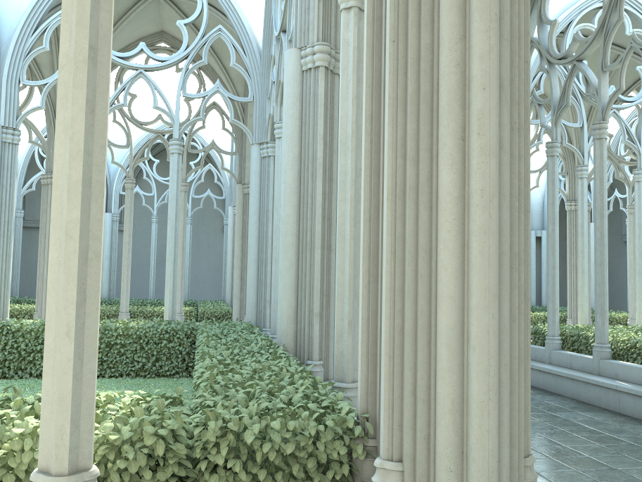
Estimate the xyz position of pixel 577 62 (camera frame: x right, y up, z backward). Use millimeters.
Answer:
(4093, 2848, -9945)

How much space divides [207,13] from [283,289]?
6730 mm

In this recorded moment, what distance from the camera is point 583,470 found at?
17.8 ft

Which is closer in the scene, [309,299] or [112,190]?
[309,299]

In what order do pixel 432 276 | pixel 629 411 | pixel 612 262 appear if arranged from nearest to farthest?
pixel 432 276
pixel 629 411
pixel 612 262

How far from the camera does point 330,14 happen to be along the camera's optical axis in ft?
22.2

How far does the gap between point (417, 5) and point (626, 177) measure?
17272 millimetres

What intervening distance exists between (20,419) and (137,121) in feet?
43.7

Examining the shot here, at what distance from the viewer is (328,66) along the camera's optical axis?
6497 millimetres

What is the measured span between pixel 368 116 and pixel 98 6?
1375mm

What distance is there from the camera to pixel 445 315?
2621mm

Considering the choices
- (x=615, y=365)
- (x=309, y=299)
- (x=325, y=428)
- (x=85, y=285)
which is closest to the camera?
(x=85, y=285)

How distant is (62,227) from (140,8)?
12.6m

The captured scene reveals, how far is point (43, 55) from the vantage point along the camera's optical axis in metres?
14.3

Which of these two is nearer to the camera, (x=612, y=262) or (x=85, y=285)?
(x=85, y=285)

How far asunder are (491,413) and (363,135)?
153 cm

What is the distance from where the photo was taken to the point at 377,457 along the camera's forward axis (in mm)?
2753

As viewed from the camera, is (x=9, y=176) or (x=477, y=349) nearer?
(x=477, y=349)

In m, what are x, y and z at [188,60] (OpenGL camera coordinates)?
(-2.33, 3.18, -11.04)

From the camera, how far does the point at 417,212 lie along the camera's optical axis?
108 inches

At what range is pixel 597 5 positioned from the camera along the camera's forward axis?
12.6 meters

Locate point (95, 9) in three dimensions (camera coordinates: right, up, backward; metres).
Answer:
(-0.93, 0.95, -2.57)

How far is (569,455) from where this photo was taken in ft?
19.4
